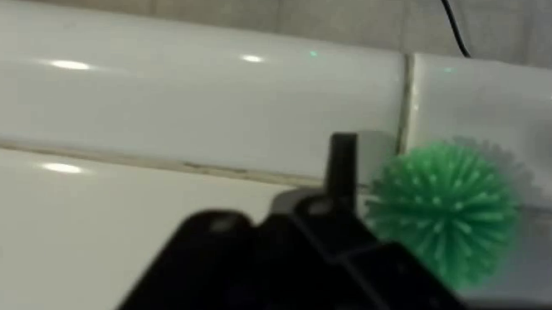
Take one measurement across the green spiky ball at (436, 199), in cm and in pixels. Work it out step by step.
True span ≈ 3.7 cm
Opposite edges: (386, 163), (507, 249)
Span in pixels = sqrt((507 - 386)^2 + (249 - 163)^2) = 148 px
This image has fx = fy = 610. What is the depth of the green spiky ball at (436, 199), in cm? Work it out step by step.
Depth = focal length * true span / span in pixels = 610 * 3.7 / 148 = 15.2 cm
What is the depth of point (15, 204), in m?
0.18
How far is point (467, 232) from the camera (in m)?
0.15
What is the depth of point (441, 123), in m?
0.18
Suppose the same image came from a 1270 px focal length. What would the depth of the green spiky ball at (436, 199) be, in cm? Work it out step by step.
Depth = focal length * true span / span in pixels = 1270 * 3.7 / 148 = 31.8 cm
